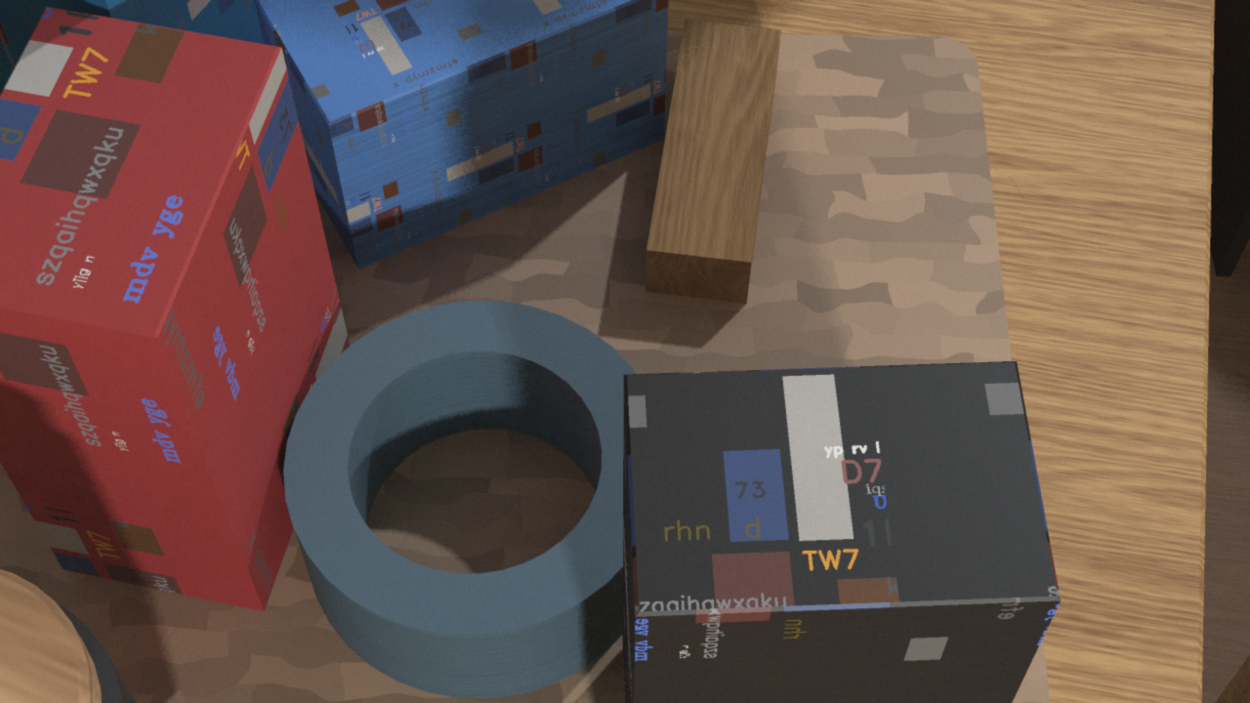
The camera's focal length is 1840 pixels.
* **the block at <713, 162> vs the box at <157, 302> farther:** block
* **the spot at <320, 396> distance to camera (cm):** 56.3
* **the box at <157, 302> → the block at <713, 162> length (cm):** 24.7
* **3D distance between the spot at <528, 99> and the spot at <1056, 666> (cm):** 25.1
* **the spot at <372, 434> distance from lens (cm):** 57.4
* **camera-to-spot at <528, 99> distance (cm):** 61.9
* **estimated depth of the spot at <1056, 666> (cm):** 56.8
